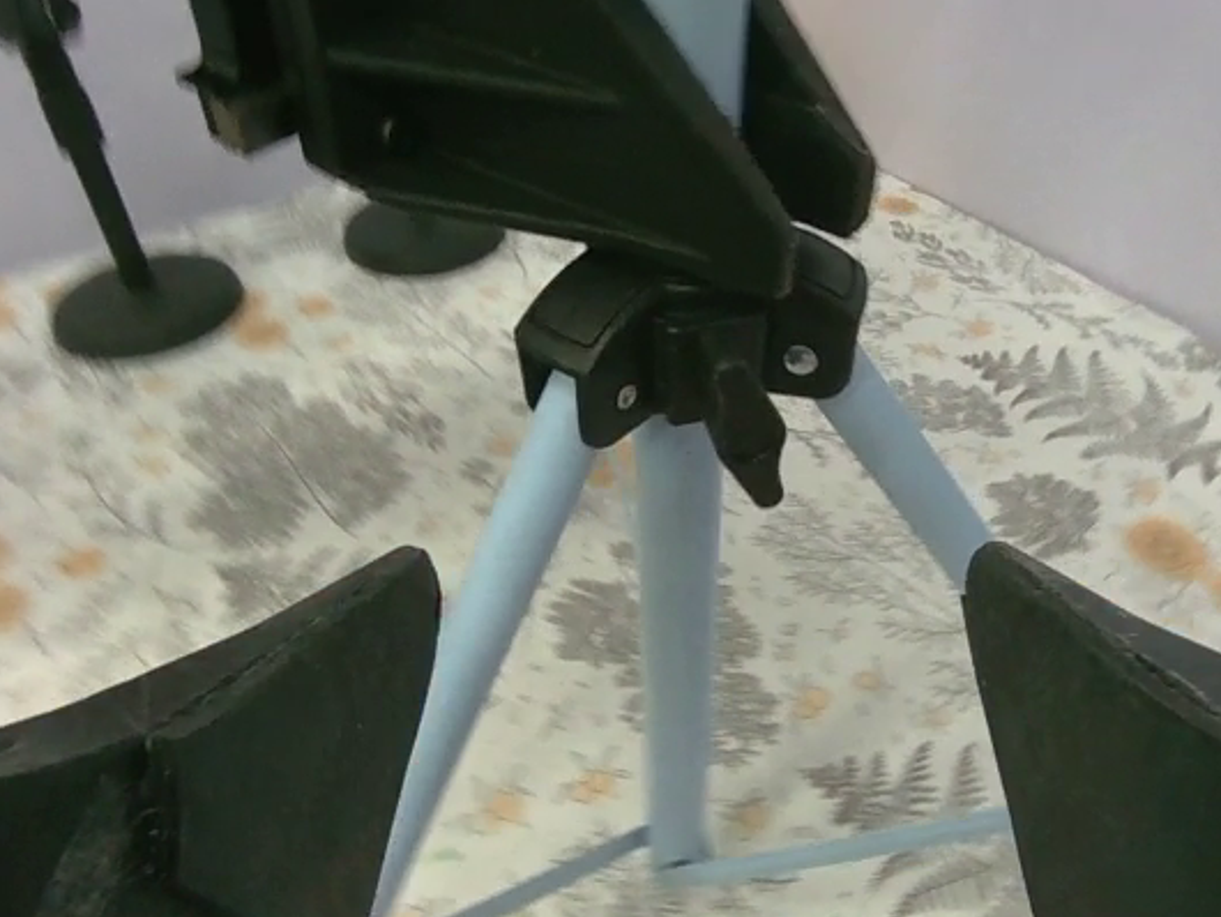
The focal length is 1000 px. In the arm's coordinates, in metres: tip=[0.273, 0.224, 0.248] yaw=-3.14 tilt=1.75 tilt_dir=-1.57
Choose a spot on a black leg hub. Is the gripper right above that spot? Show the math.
Black leg hub: pixel (671, 351)
Going straight down, the gripper lands: below the picture
Error right in the picture ≈ -0.004 m
Error up in the picture ≈ 0.031 m
Picture right, in the arm's axes = (cos(yaw), sin(yaw)) = (cos(-3.14), sin(-3.14)) = (-1.000, -0.002)
Picture up, in the arm's axes = (-sin(yaw), cos(yaw)) = (0.002, -1.000)
Move = error right × picture right + error up × picture up = -0.004 × (-1.000, -0.002) + 0.031 × (0.002, -1.000) = (0.004, -0.031) m
Goal = tip + move = (0.273, 0.224) + (0.004, -0.031) = (0.277, 0.193) m
Length of the move = √(0.004² + (-0.031)²) = 0.031 m
Lined up (within 0.02 m)? 0.031 ≥ 0.02, so no
